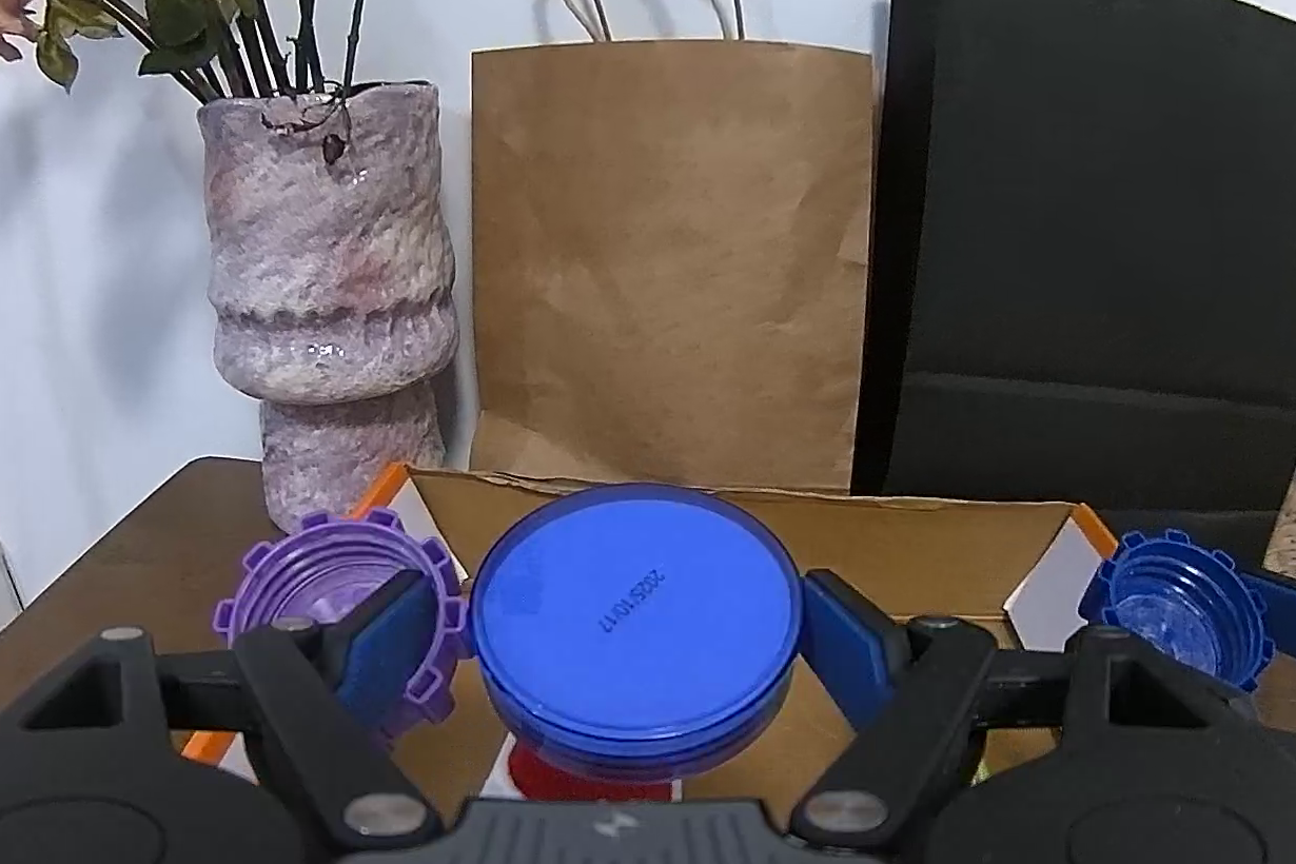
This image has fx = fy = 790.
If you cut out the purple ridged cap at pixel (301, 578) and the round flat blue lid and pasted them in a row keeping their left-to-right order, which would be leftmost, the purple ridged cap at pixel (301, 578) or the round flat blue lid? the purple ridged cap
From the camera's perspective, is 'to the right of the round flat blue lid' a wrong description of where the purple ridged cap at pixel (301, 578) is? yes
